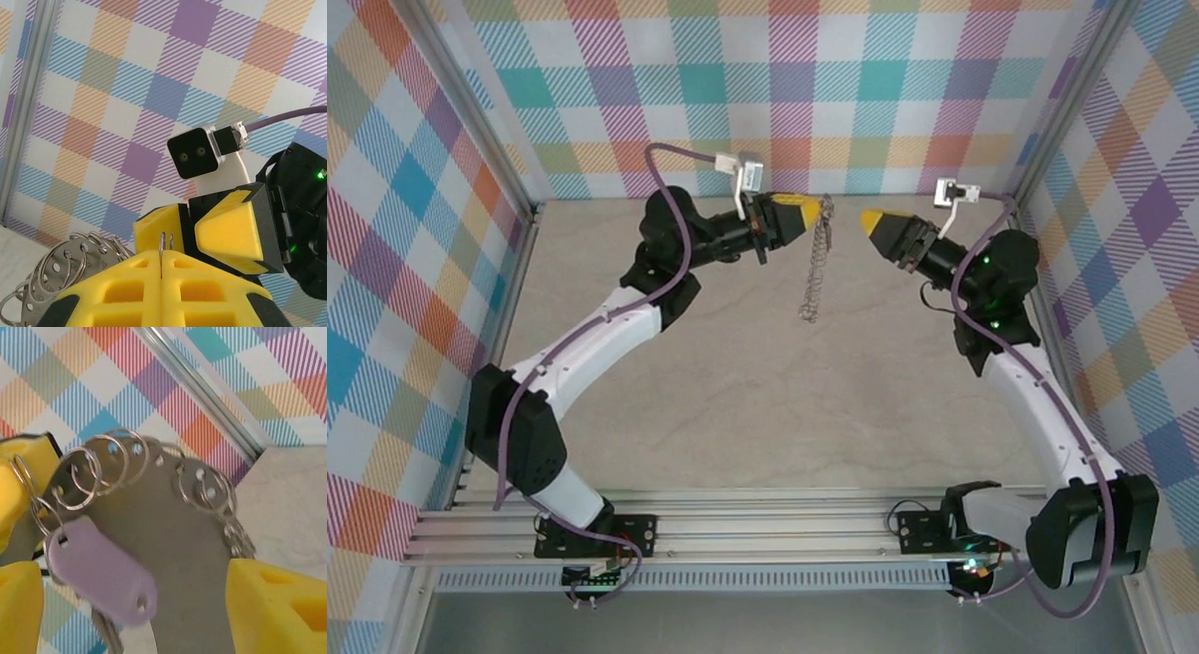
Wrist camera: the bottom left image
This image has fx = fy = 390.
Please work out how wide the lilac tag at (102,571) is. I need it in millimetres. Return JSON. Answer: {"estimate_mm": 22}
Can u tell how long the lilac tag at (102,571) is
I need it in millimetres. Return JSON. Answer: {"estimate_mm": 46}
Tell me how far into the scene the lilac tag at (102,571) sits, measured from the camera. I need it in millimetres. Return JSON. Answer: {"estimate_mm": 137}
